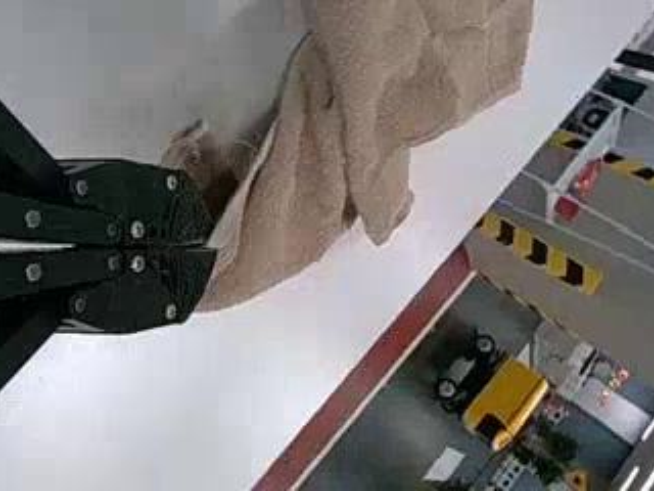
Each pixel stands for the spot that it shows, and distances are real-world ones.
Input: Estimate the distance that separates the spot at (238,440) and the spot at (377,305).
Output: approx. 22 centimetres
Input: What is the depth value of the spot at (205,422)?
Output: approx. 43 centimetres
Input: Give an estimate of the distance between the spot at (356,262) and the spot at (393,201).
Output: approx. 13 centimetres
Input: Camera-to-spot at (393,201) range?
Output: approx. 35 centimetres
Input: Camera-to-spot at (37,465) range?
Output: approx. 33 centimetres
